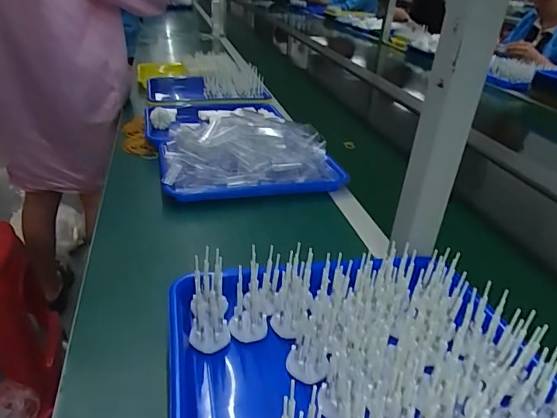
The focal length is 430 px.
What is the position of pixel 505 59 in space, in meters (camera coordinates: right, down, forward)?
(0.953, -0.630, 1.857)

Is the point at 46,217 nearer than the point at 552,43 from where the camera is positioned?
Yes

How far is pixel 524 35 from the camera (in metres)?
2.095

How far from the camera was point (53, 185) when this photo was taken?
1.225 m

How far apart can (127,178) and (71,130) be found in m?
0.297

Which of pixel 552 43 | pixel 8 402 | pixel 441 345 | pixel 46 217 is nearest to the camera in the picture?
pixel 441 345

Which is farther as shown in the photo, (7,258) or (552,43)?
(552,43)

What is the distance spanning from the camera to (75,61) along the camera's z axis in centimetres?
108.1

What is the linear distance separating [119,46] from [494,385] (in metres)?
1.129

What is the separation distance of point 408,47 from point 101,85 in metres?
1.727

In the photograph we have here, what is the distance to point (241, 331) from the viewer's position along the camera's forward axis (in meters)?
0.429

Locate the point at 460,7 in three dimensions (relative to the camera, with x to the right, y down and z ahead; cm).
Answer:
(17.1, -19.1, 41.5)

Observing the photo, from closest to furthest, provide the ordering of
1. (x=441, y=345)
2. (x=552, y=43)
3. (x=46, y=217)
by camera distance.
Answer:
(x=441, y=345) → (x=46, y=217) → (x=552, y=43)

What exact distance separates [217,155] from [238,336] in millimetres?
426

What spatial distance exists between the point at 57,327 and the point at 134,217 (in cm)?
64.9

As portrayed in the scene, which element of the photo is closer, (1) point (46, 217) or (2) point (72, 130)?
(2) point (72, 130)

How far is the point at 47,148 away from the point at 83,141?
108mm

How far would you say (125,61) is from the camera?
3.804 feet

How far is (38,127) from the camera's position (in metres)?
1.119

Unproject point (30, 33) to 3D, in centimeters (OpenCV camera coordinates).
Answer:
(-56.9, -40.4, 96.8)

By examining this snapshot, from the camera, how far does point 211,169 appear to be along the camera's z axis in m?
0.765

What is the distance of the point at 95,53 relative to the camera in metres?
1.100

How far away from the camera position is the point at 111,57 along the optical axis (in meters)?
1.117
